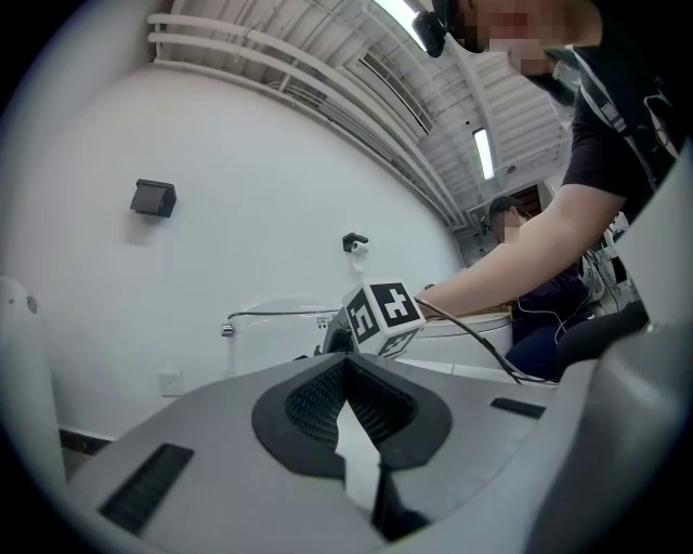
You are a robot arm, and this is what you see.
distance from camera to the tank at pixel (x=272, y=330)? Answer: approximately 38.4 cm
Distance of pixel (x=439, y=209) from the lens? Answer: approximately 312.5 cm
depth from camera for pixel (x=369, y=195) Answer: approximately 152.2 cm
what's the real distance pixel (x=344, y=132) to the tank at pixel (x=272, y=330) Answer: approximately 214.6 cm
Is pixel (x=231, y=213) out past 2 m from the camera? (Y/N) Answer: N
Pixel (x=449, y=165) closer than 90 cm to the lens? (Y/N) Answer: N
